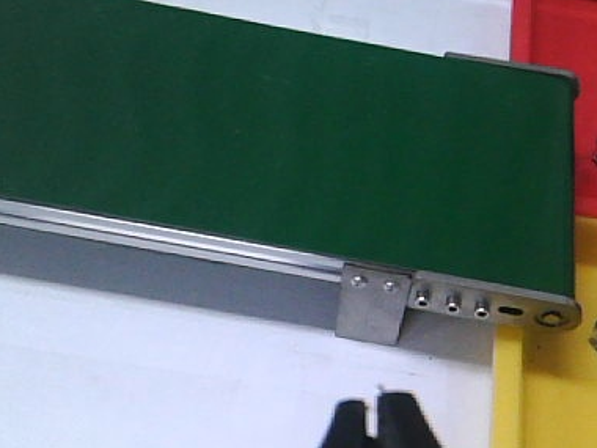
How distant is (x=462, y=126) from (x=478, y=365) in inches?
5.04

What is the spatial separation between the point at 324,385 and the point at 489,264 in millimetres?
108

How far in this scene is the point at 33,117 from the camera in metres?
0.406

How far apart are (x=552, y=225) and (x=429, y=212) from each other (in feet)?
0.200

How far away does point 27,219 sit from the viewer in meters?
0.382

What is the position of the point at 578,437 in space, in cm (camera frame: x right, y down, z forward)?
(14.1, 10.8, 37.9)

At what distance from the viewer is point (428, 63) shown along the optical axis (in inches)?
17.14

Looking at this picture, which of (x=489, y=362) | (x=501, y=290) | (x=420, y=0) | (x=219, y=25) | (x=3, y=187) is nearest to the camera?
(x=501, y=290)

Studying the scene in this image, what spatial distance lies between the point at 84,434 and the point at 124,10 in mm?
232

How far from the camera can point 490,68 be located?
43.4 centimetres

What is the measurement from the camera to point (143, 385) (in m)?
0.397

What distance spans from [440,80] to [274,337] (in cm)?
16.8

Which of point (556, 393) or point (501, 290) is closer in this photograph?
point (501, 290)

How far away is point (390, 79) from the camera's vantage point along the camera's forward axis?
42.8 cm

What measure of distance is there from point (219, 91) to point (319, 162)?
0.230 feet

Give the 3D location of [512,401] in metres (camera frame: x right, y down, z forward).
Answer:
(0.103, 0.085, 0.361)

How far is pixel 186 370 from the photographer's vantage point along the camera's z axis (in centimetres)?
40.3

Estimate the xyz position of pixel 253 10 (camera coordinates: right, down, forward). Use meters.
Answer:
(-0.031, -0.153, 0.566)

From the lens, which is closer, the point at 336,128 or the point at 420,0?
the point at 336,128

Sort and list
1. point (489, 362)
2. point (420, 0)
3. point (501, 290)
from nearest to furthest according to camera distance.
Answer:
1. point (501, 290)
2. point (489, 362)
3. point (420, 0)

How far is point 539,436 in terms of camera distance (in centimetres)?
38.0

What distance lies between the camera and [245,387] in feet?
1.304

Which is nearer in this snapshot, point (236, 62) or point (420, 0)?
point (236, 62)
